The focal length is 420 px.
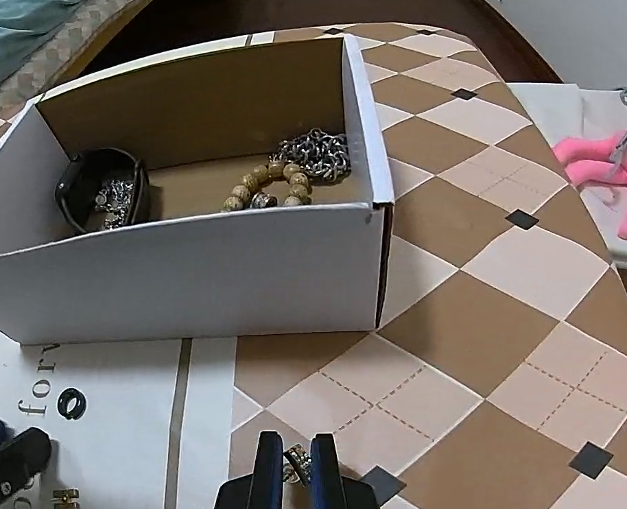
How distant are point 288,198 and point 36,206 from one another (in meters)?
0.136

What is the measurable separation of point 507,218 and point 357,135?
0.286 feet

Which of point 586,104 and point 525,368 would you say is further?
point 586,104

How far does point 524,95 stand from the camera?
686 millimetres

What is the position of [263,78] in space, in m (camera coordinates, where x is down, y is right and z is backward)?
(-0.088, -0.023, -0.197)

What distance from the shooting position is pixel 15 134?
0.175 metres

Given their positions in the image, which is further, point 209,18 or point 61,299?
point 209,18

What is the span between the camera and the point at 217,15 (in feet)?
5.317

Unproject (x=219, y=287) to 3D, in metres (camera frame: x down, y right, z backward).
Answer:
(0.011, -0.031, -0.137)

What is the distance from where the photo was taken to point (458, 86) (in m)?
0.273

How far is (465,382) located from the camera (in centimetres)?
14.5

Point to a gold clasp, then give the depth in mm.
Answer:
[66, 498], 126 mm

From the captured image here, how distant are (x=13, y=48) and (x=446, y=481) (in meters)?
0.680

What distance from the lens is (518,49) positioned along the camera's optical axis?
119.5 cm

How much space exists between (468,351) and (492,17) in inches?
66.40

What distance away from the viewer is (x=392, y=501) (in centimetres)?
12.2

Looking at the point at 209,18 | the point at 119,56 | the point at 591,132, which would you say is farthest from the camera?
the point at 209,18

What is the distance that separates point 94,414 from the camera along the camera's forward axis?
0.489 ft
